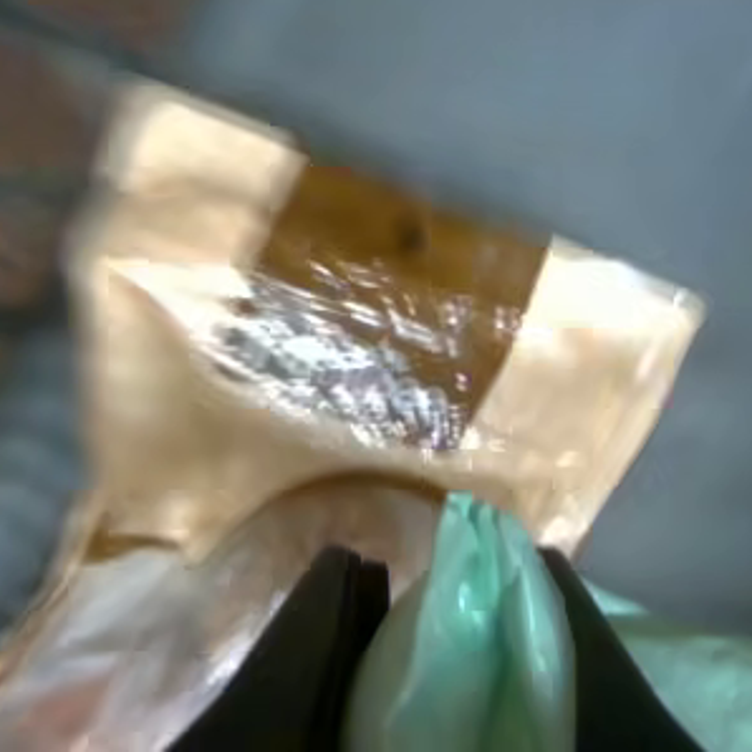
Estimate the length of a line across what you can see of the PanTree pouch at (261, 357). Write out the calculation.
Physical size ≈ 16.2 cm
Edges: (74, 285), (609, 491)
Apparent size = √((609 - 74)² + (491 - 285)²) = 573 px
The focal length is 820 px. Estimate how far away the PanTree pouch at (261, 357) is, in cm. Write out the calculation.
Distance = focal length × physical size / apparent size = 820 × 16.2 / 573 = 23.2 cm
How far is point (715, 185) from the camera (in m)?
0.223
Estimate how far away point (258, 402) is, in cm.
23.3
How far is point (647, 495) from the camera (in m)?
0.232
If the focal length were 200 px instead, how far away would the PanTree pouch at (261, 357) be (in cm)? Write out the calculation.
Distance = focal length × physical size / apparent size = 200 × 16.2 / 573 = 5.7 cm
